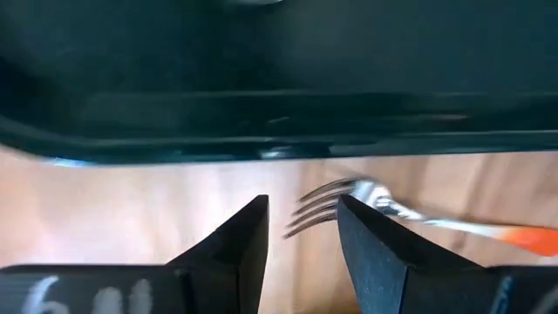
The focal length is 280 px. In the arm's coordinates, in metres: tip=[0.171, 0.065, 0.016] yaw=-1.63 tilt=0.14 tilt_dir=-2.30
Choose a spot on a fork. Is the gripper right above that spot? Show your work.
Fork: pixel (535, 239)
Where the gripper would land: (295, 172)
Gap right in the image ≈ 0.165 m
Gap up in the image ≈ -0.063 m
Image right, in the arm's axes = (cos(yaw), sin(yaw)) = (cos(-1.63), sin(-1.63)) = (-0.059, -0.998)
Image up, in the arm's axes = (-sin(yaw), cos(yaw)) = (0.998, -0.059)
Move = gap right × image right + gap up × image up = 0.165 × (-0.059, -0.998) + (-0.063) × (0.998, -0.059) = (-0.073, -0.161) m
Target = tip + move = (0.171, 0.065) + (-0.073, -0.161) = (0.098, -0.096) m
Distance to move = √((-0.073)² + (-0.161)²) = 0.177 m
Lined up (within 0.02 m)? 0.177 ≥ 0.02, so no
